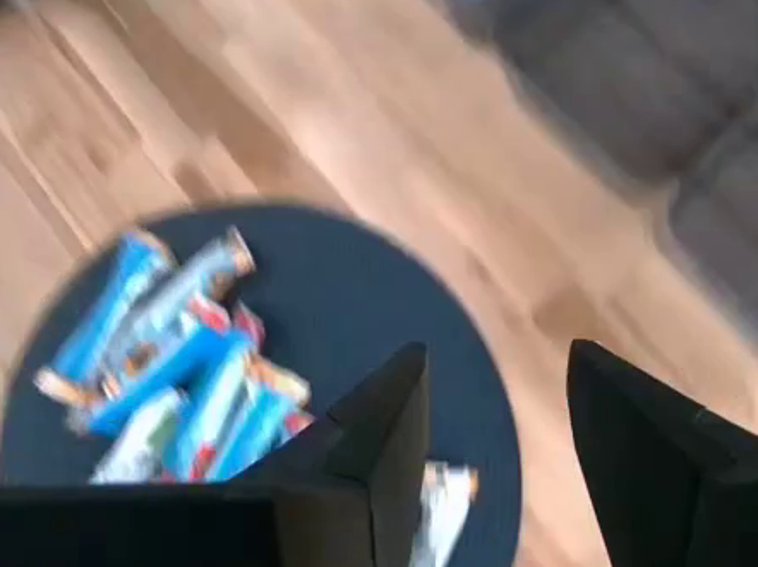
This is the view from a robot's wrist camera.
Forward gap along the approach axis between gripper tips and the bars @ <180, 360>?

roughly 9 inches

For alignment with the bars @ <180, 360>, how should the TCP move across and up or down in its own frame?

left 7 inches, then down 5 inches

